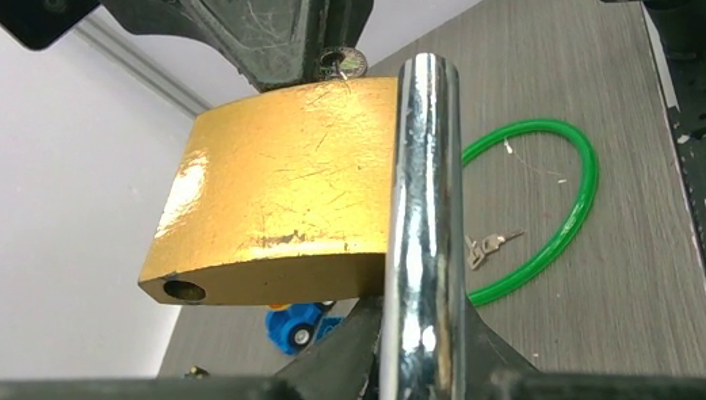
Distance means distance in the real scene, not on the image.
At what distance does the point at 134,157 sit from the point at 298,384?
36.91 inches

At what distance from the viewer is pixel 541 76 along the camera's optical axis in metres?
0.592

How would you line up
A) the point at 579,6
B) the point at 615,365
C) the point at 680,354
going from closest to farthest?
the point at 680,354
the point at 615,365
the point at 579,6

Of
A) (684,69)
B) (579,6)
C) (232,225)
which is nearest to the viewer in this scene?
(232,225)

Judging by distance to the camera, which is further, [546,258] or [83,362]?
[83,362]

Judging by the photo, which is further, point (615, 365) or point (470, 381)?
point (615, 365)

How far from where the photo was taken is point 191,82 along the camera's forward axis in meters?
1.020

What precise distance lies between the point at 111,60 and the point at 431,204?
0.992 metres

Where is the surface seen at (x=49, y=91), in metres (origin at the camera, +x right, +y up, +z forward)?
(-0.428, 0.154, 0.890)

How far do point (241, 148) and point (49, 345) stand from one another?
756 millimetres

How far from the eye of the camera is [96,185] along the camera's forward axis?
89.1 cm

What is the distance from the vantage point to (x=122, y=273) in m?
0.871

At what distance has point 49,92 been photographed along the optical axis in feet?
2.919

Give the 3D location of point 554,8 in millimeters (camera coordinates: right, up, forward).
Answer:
(229, 216, 642)

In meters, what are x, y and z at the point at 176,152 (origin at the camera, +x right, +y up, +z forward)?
(-0.287, 0.078, 1.010)

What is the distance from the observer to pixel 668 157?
42.9 centimetres

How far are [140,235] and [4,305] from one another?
20.4 cm

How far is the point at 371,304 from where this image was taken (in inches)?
4.50

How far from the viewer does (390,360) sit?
79 mm

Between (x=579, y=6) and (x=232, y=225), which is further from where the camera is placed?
(x=579, y=6)

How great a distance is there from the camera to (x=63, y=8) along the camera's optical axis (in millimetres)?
246

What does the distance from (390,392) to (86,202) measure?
0.880 meters

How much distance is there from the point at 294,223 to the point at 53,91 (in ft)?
2.950
